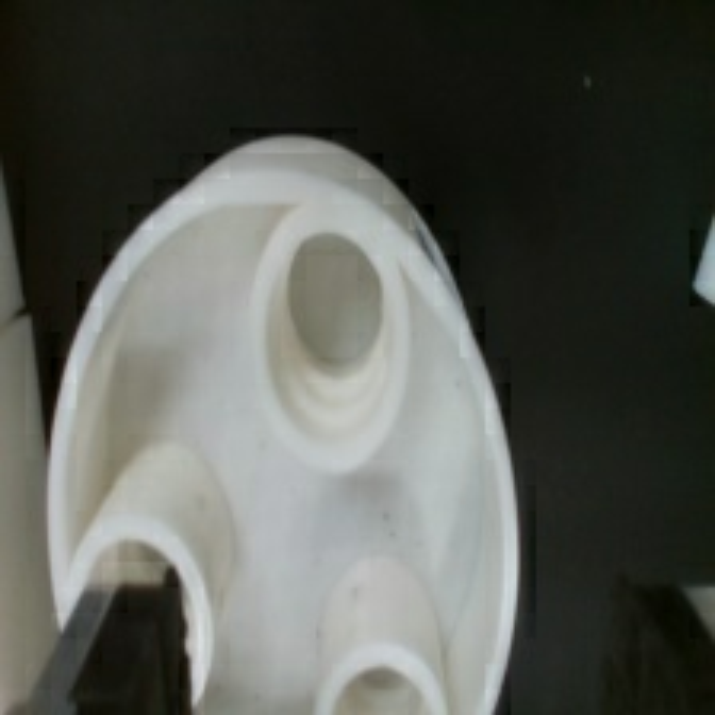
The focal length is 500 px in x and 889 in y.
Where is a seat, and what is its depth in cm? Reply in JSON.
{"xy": [288, 480], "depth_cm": 12.7}
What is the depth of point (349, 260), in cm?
12.0
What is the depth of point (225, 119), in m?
0.121
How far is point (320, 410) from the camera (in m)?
0.111
